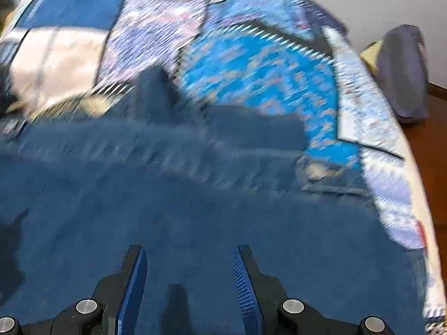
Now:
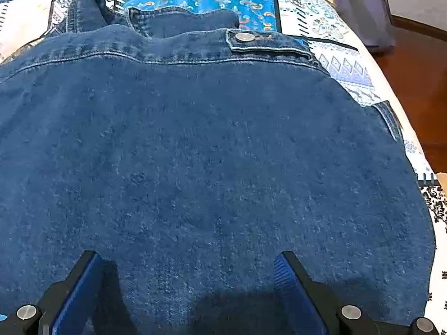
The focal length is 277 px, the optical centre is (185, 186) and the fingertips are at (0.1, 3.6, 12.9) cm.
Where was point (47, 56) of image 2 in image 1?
[112, 149]
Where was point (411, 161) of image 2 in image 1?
[427, 295]
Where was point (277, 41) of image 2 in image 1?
[343, 179]
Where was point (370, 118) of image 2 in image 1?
[407, 270]
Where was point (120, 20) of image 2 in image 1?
[187, 111]
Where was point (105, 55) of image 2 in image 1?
[177, 173]
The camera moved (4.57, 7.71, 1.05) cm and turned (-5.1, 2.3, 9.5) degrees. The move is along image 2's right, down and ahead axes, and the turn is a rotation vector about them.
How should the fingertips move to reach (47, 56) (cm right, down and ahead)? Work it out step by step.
In image 1: (112, 149)
Lens distortion: too large to triangulate
Depth by eye ≈ 20.5 cm
Right of the camera ≈ -12.3 cm
Down from the camera ≈ -11.6 cm
From the fingertips = (right, down, depth) - fingertips = (-12.3, -11.6, 20.5) - (0.1, 3.6, 12.9) = (-12.4, -15.2, 7.6) cm
Between the fingers? no
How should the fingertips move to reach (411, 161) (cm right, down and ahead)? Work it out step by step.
In image 1: (427, 295)
Lens distortion: too large to triangulate
Depth by eye ≈ 18.9 cm
Right of the camera ≈ 20.4 cm
Down from the camera ≈ -2.2 cm
From the fingertips = (right, down, depth) - fingertips = (20.4, -2.2, 18.9) - (0.1, 3.6, 12.9) = (20.3, -5.8, 6.0) cm
Between the fingers? no
